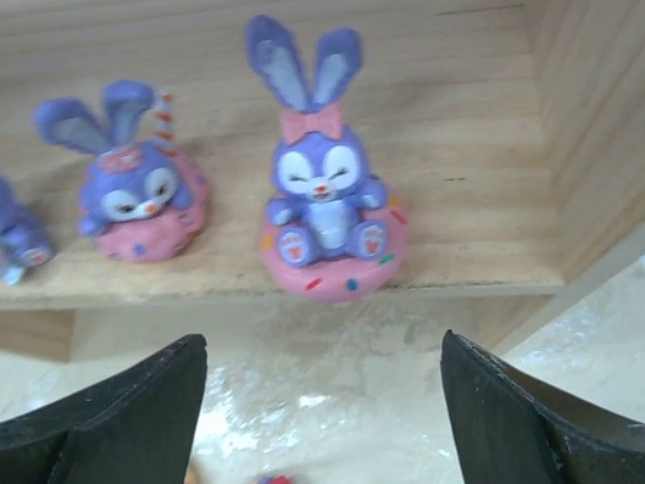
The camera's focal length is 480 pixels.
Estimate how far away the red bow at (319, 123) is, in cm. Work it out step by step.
True span ~ 2.2 cm
Endpoints: (280, 127), (341, 121)
Apparent span = sqrt((341 - 280)**2 + (127 - 121)**2) = 61 px
Distance = focal length * true span / apparent span = 480 * 2.2 / 61 = 17.3 cm
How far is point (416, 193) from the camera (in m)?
0.214
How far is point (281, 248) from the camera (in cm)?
18.7
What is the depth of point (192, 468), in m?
0.399
